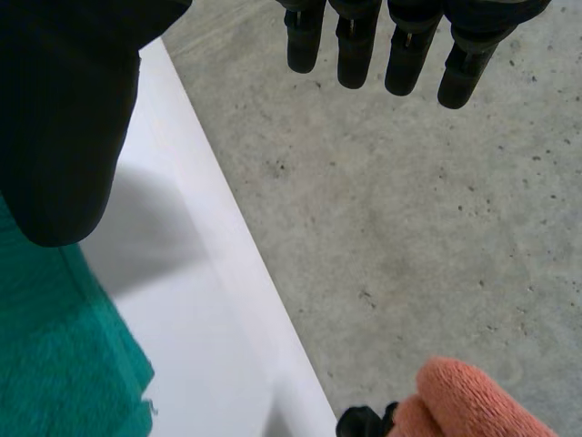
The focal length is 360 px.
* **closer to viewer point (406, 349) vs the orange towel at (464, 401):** orange towel at (464, 401)
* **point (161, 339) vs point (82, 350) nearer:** point (82, 350)
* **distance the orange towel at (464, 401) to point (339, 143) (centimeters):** 35.3
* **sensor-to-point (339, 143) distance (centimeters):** 47.3
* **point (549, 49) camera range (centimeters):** 43.1
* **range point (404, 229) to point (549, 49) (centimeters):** 27.9
